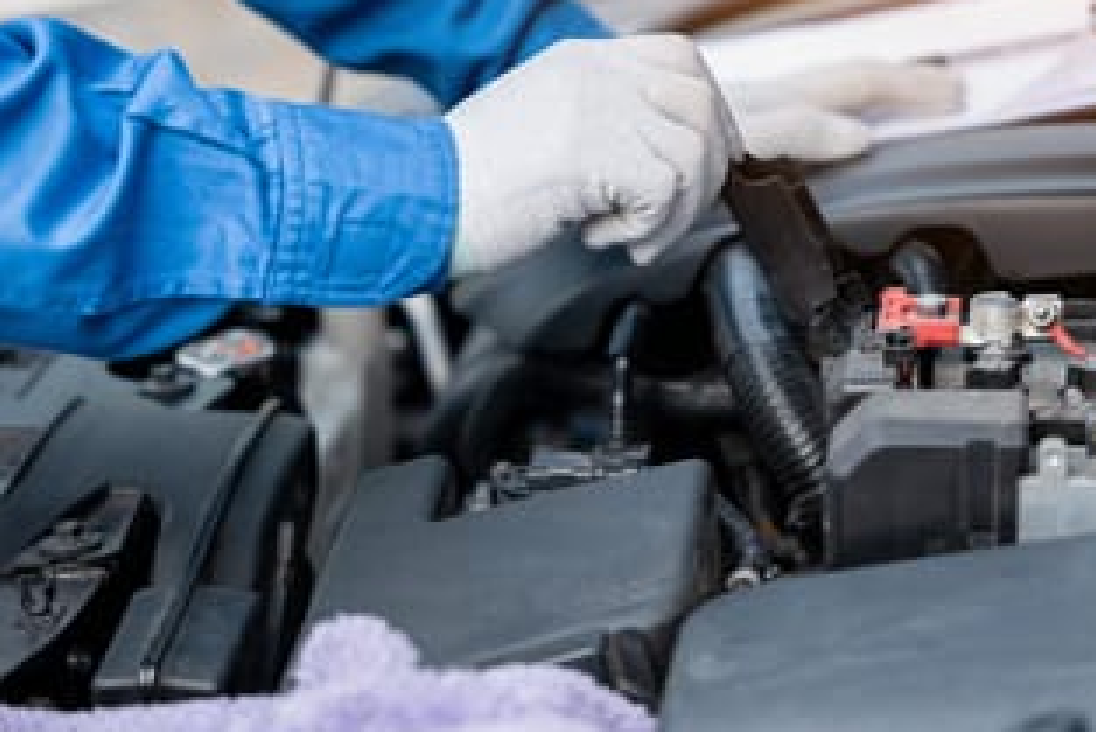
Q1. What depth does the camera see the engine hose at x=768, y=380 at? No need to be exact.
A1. about 5 ft

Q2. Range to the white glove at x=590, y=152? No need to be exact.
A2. about 5 ft

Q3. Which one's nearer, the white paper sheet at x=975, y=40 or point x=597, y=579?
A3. point x=597, y=579

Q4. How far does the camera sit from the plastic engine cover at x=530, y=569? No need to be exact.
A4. about 5 ft

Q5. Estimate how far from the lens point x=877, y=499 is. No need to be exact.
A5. about 5 ft

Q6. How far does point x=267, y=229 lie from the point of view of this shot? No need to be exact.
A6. about 5 ft

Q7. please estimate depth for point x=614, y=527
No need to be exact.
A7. about 5 ft

